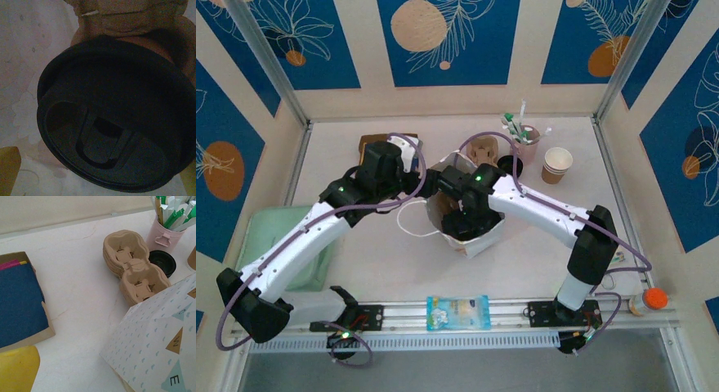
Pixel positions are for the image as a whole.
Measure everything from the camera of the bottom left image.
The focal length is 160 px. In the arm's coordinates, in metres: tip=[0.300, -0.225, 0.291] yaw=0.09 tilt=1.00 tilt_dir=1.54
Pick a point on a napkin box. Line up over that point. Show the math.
Napkin box: pixel (9, 306)
Going straight down, the gripper lands at: (94, 379)
Offset right in the image ≈ -0.198 m
Offset up in the image ≈ 0.141 m
Image right, in the arm's axes = (cos(yaw), sin(yaw)) = (cos(0.09), sin(0.09)) = (0.996, 0.090)
Image up, in the arm's axes = (-sin(yaw), cos(yaw)) = (-0.090, 0.996)
Move = offset right · image right + offset up · image up = -0.198 · (0.996, 0.090) + 0.141 · (-0.090, 0.996) = (-0.210, 0.123) m
Goal = tip + move = (0.300, -0.225) + (-0.210, 0.123) = (0.090, -0.102) m
Distance to move = √((-0.210)² + 0.123²) = 0.243 m
Lined up before moving (within 0.02 m)? 0.243 ≥ 0.02, so no
